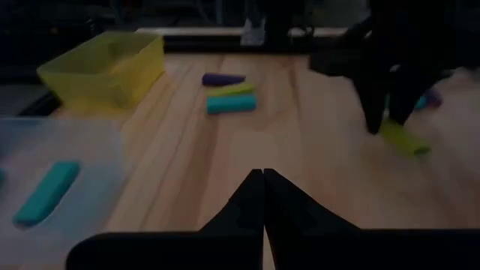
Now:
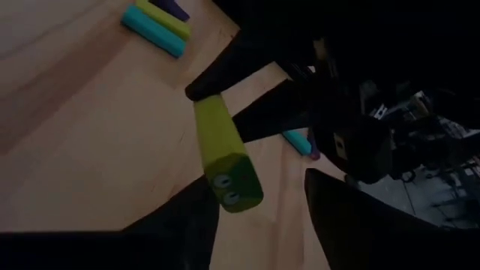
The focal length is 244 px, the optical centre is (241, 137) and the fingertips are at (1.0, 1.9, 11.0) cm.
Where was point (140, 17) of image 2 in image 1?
[216, 101]
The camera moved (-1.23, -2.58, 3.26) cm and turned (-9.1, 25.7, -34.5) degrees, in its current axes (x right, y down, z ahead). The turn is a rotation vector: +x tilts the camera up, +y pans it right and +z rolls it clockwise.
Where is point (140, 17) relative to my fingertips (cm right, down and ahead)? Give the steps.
In image 1: (216, 101)
Lens distortion: small
With the camera's turn undone = (216, 101) rotated by (9.1, -25.7, 34.5) degrees = (140, 8)
Disparity in y = 8 - 17 = -9 px, too small to triangulate
Depth by eye ~ 28.0 cm
Right of the camera ~ -11.7 cm
Down from the camera ~ -13.9 cm
From the fingertips = (right, down, depth) - fingertips = (-11.7, -13.9, 28.0) - (1.0, 1.9, 11.0) = (-12.7, -15.8, 17.0) cm
If I closed now, would that point be between the fingertips? no
